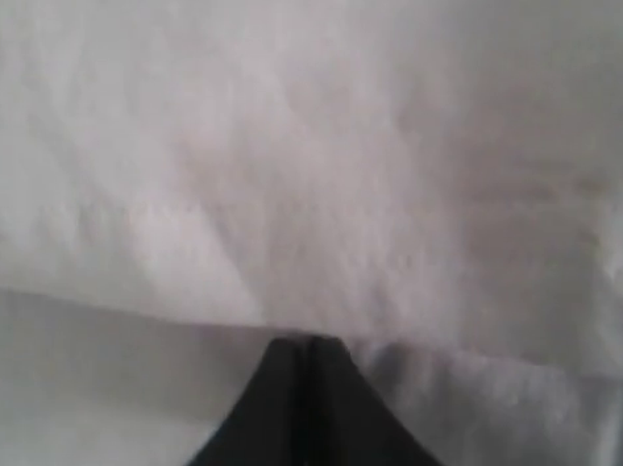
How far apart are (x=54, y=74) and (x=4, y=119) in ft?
0.051

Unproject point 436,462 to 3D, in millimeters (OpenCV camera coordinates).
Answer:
(15, 27, 79)

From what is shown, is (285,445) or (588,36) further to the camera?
(588,36)

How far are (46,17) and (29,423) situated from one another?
0.092m

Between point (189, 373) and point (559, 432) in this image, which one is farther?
point (189, 373)

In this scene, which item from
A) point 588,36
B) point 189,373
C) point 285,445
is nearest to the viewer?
point 285,445

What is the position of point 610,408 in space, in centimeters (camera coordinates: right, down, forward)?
(5.1, 3.0, 11.3)

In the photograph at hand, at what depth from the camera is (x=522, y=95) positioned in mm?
118

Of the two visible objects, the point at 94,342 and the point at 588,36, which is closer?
the point at 588,36

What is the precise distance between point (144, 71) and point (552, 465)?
0.110 metres

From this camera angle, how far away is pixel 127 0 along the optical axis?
139 mm

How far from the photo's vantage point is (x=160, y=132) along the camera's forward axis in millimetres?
137

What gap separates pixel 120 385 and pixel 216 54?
7.4cm

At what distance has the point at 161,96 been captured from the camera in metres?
0.137

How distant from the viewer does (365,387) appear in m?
0.097

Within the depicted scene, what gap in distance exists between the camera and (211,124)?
13.5 cm

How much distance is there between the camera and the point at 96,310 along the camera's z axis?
0.143 metres

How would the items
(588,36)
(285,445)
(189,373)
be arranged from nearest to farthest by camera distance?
(285,445), (588,36), (189,373)

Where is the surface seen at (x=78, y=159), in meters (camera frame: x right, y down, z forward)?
(-0.051, -0.016, 0.141)

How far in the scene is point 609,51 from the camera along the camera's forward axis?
0.113 metres

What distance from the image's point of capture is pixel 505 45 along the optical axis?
0.391ft
